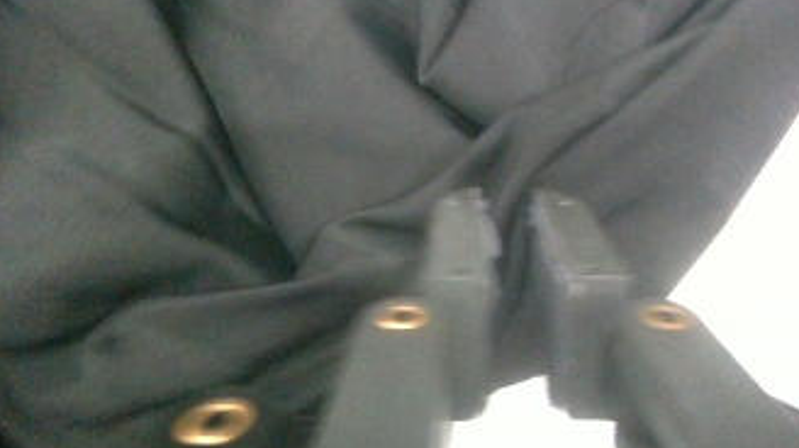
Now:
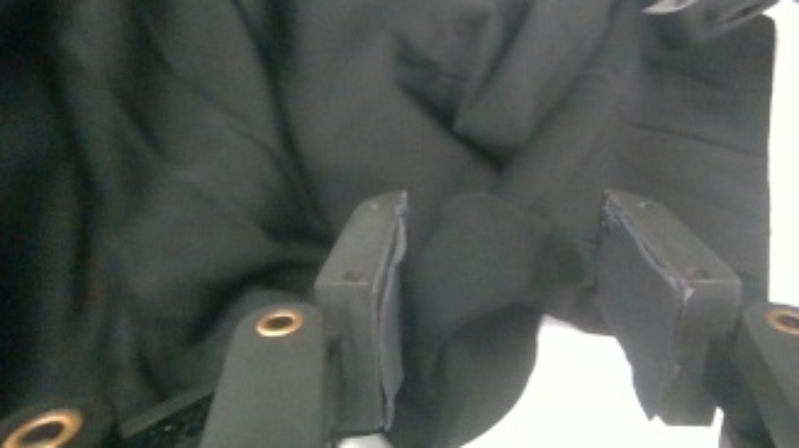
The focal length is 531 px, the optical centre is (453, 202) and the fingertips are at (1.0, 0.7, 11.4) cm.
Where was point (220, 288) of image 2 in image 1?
[90, 299]
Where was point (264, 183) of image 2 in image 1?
[159, 162]
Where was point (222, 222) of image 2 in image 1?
[93, 212]
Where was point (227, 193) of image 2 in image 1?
[103, 173]
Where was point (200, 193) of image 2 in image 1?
[61, 173]
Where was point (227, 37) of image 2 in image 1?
out of view
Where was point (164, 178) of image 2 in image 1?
[2, 153]
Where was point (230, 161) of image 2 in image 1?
[105, 131]
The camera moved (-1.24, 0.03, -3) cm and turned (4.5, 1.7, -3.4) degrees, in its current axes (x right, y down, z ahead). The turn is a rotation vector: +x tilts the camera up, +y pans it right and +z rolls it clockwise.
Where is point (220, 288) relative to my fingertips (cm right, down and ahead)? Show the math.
Match in image 1: (90, 299)
Lens distortion: small
With the camera's turn undone = (90, 299) rotated by (-4.5, -1.7, 3.4) degrees = (54, 322)
Shift in x = 54 - 220 = -166 px
Pixels from centre = 54 - 453 = -399 px
Depth = (focal length * move right - pixels from centre * move ahead) / shift = (531 * (-1.24) - (-399) * (-3)) / (-166) = (-658.44 - 1197) / (-166) = -1855.44 / (-166) = 11.2 cm
Right of the camera = (x - centre x) * depth / focal length = (220 - 453) * 11.2 / 531 = -4.9 cm
Down from the camera = (y - centre y) * depth / focal length = (288 - 202) * 11.2 / 531 = 1.8 cm
From the fingertips = (right, down, depth) - fingertips = (-4.9, 1.8, 11.2) - (1.0, 0.7, 11.4) = (-5.9, 1.1, -0.2) cm
Would the fingertips close on that exact spot? no
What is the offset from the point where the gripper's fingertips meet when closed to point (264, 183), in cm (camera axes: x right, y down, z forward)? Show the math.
Match in image 1: (159, 162)
Lens distortion: small
With the camera's turn undone = (159, 162) rotated by (-4.5, -1.7, 3.4) degrees = (141, 185)
Shift in x = 141 - 264 = -123 px
Pixels from centre = 141 - 453 = -312 px
Depth = (focal length * move right - pixels from centre * move ahead) / shift = (531 * (-1.24) - (-312) * (-3)) / (-123) = (-658.44 - 936) / (-123) = -1594.44 / (-123) = 13.0 cm
Right of the camera = (x - centre x) * depth / focal length = (264 - 453) * 13.0 / 531 = -4.6 cm
Down from the camera = (y - centre y) * depth / focal length = (183 - 202) * 13.0 / 531 = -0.5 cm
From the fingertips = (right, down, depth) - fingertips = (-4.6, -0.5, 13.0) - (1.0, 0.7, 11.4) = (-5.6, -1.2, 1.6) cm
Would the fingertips close on that exact spot? no
